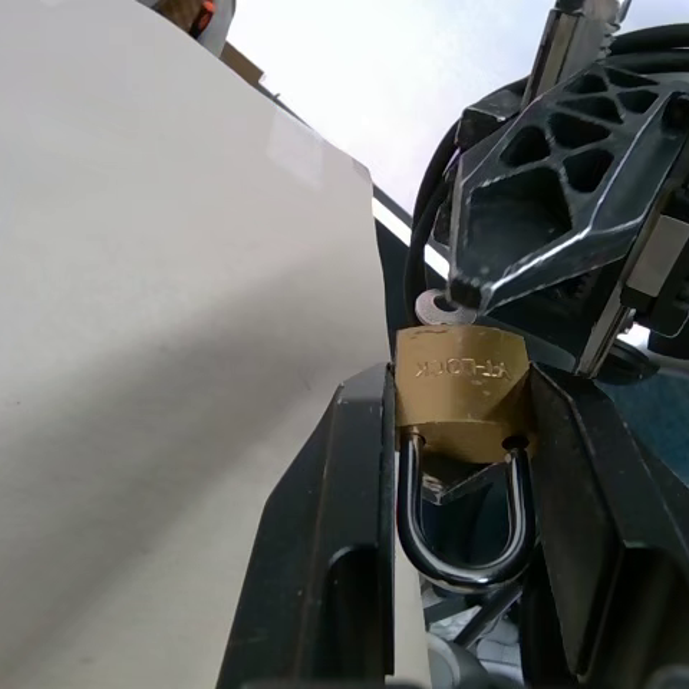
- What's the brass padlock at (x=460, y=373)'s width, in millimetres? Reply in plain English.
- I'd say 21 millimeters.
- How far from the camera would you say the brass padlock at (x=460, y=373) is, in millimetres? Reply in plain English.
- Approximately 92 millimeters.
